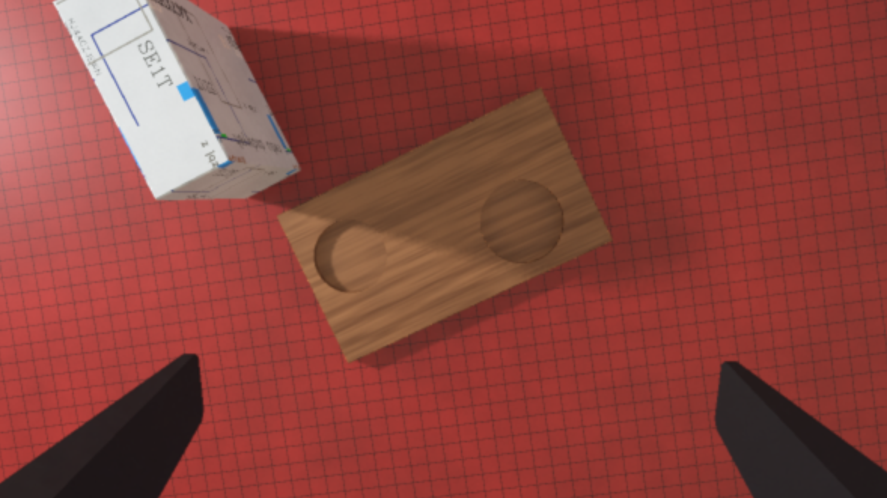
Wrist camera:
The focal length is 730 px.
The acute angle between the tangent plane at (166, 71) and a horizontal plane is 0 deg.
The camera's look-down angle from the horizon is 85 deg.
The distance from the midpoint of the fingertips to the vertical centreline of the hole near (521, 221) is 0.032 metres.
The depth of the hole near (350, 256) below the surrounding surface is 0.006 metres.
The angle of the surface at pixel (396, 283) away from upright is 90 deg.
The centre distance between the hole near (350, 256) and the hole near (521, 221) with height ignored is 0.091 metres.
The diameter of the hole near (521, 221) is 0.043 metres.
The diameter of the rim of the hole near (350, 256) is 0.038 metres.
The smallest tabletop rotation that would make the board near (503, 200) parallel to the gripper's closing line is 26 deg.
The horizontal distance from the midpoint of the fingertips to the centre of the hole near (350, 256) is 0.064 metres.
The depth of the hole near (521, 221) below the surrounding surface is 0.005 metres.
